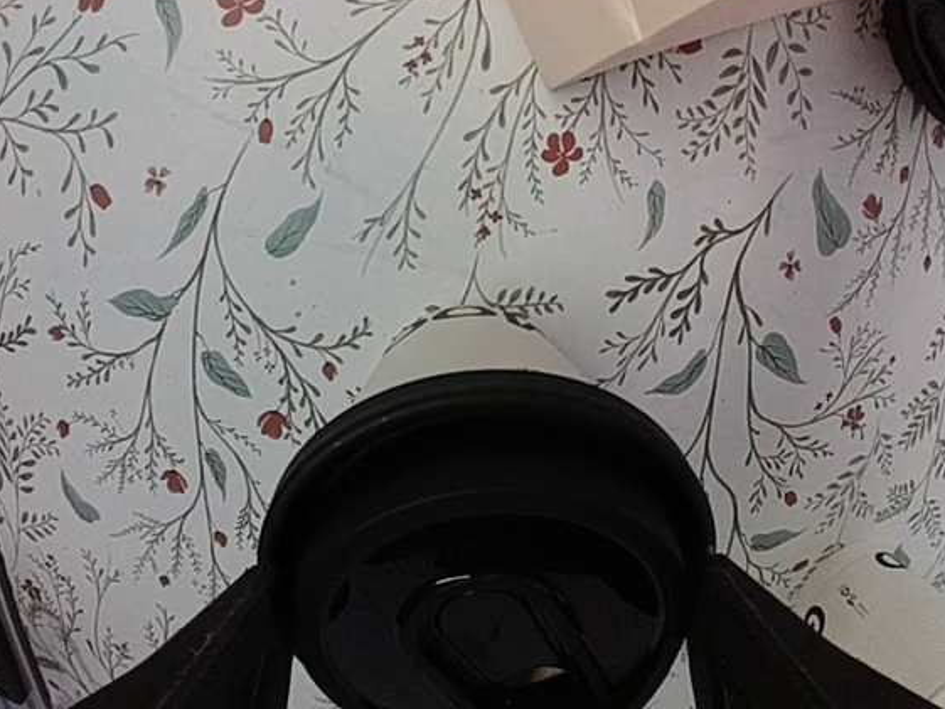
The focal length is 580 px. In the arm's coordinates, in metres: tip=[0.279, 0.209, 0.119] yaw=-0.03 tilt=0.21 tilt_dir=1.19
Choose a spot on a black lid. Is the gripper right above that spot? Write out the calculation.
Black lid: pixel (489, 539)
Going straight down, the gripper lands at: (487, 594)
Gap right in the picture ≈ 0.000 m
Gap up in the picture ≈ 0.020 m
Picture right, in the arm's axes = (cos(yaw), sin(yaw)) = (cos(-0.03), sin(-0.03)) = (1.000, -0.030)
Picture up, in the arm's axes = (-sin(yaw), cos(yaw)) = (0.030, 1.000)
Move = gap right * picture right + gap up * picture up = 0.000 * (1.000, -0.030) + 0.020 * (0.030, 1.000) = (0.001, 0.020) m
Target = tip + move = (0.279, 0.209) + (0.001, 0.020) = (0.280, 0.229) m
Length of the move = sqrt(0.001^2 + 0.020^2) = 0.02002 m
Lined up (within 0.02 m)? 0.02002 >= 0.02, so no
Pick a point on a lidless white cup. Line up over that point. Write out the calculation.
Lidless white cup: pixel (864, 600)
Going straight down, the gripper lands at: (487, 594)
Gap right in the picture ≈ 0.186 m
Gap up in the picture ≈ -0.119 m
Picture right, in the arm's axes = (cos(yaw), sin(yaw)) = (cos(-0.03), sin(-0.03)) = (1.000, -0.030)
Picture up, in the arm's axes = (-sin(yaw), cos(yaw)) = (0.030, 1.000)
Move = gap right * picture right + gap up * picture up = 0.186 * (1.000, -0.030) + (-0.119) * (0.030, 1.000) = (0.182, -0.125) m
Target = tip + move = (0.279, 0.209) + (0.182, -0.125) = (0.461, 0.084) m
Length of the move = sqrt(0.182^2 + (-0.125)^2) = 0.221 m
Lined up to begin with (within 0.02 m)? 0.221 >= 0.02, so no
